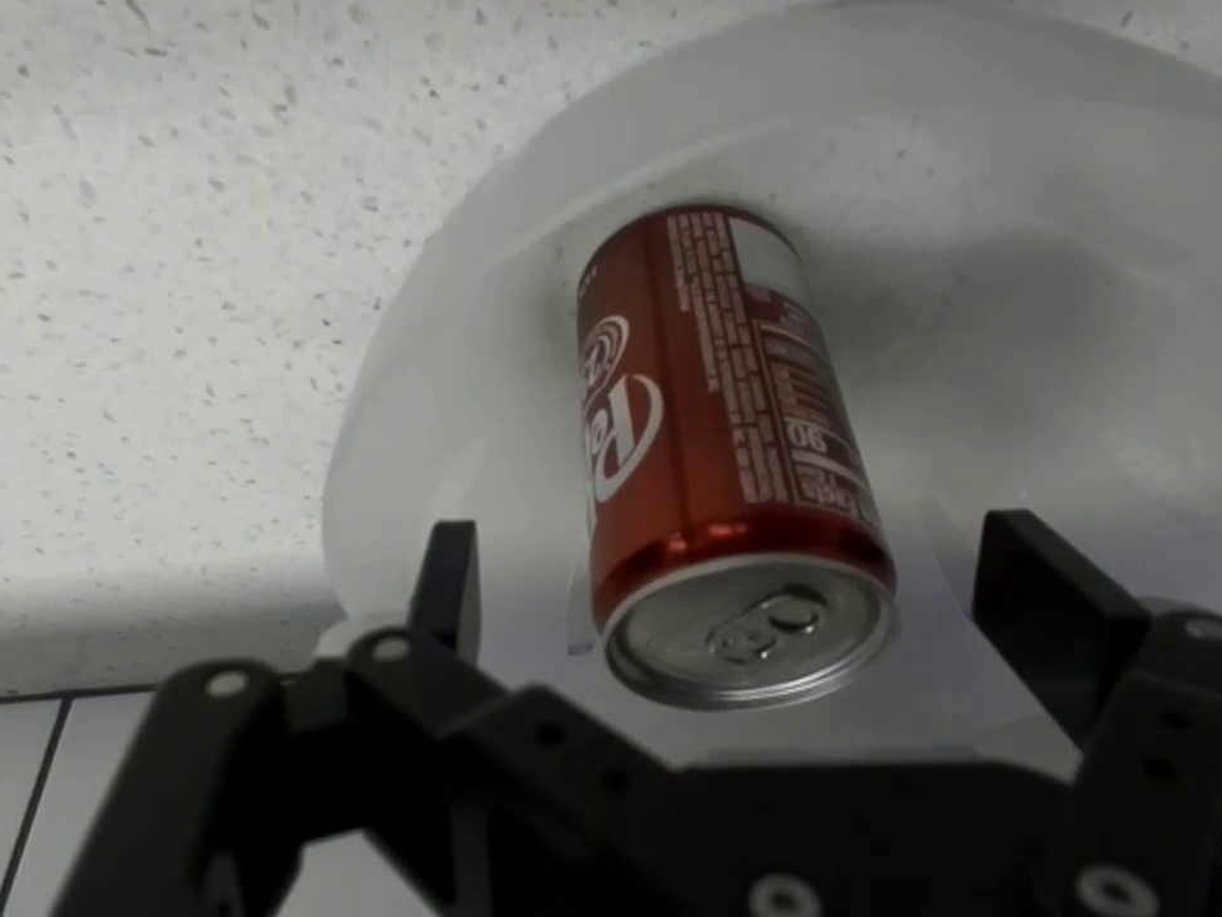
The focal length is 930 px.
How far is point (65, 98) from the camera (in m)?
0.200
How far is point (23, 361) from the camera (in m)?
0.256
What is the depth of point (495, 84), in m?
0.201
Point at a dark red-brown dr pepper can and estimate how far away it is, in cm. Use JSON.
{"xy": [710, 381], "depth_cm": 17.9}
